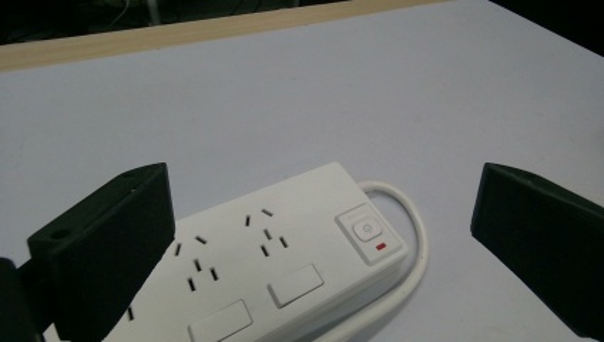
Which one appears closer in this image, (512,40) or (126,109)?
(126,109)

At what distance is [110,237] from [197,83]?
0.285 metres

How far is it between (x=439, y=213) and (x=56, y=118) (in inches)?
13.22

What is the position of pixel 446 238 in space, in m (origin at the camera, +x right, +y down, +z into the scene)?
(0.108, 0.050, 0.230)

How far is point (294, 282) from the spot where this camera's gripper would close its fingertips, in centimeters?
8.6

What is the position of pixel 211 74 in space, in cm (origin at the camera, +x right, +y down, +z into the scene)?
(-9.8, -10.5, 33.4)

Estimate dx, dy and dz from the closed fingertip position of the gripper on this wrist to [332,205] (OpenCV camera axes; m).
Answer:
(0.011, 0.021, 0.098)

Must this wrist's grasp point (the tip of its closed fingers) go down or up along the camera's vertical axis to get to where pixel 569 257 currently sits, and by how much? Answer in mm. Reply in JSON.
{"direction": "down", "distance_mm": 17}

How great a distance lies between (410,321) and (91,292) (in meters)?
0.181

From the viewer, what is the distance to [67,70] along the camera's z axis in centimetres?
31.4

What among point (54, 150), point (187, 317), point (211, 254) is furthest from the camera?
point (54, 150)

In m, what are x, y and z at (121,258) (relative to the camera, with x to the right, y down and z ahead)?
(-0.041, 0.020, 0.069)

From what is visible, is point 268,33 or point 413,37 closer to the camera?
point 268,33

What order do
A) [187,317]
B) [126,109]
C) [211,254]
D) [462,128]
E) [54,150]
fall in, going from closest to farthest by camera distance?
1. [187,317]
2. [211,254]
3. [54,150]
4. [126,109]
5. [462,128]

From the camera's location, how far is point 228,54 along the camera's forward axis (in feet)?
1.189

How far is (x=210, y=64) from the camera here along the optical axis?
1.134ft

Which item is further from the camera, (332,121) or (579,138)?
(579,138)

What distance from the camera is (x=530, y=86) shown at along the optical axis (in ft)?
1.280

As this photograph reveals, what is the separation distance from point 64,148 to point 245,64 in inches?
7.66

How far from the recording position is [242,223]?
7.64 inches

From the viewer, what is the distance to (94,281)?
0.201ft

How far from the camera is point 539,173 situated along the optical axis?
0.942ft

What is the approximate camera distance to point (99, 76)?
1.029 ft

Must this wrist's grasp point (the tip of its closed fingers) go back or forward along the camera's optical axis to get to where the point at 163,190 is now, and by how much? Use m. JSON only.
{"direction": "back", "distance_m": 0.026}

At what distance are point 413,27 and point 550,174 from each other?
290 mm

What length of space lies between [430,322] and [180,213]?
18.2 centimetres

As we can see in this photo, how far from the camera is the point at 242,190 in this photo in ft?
0.791
